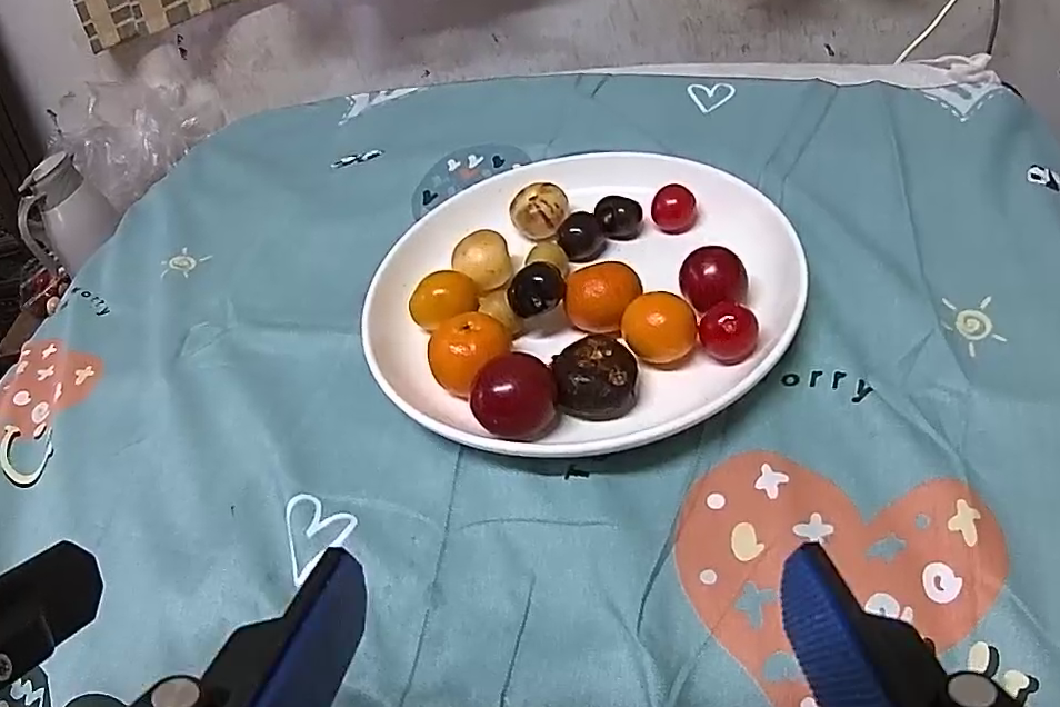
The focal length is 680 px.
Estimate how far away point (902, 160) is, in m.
0.447
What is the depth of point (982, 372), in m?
0.316
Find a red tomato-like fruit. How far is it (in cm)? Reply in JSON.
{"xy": [712, 276], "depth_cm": 35.9}
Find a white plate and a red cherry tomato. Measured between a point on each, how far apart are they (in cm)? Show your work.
White plate: pixel (738, 216), depth ~ 41.6 cm
Red cherry tomato: pixel (516, 391), depth ~ 31.8 cm
Difference in the image plane ~ 16.9 cm
Depth difference = 41.6 - 31.8 = 9.8 cm
Total distance = sqrt(difference in the image plane**2 + depth difference**2) = sqrt(16.9**2 + 9.8**2) = 19.5 cm
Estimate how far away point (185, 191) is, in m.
0.613
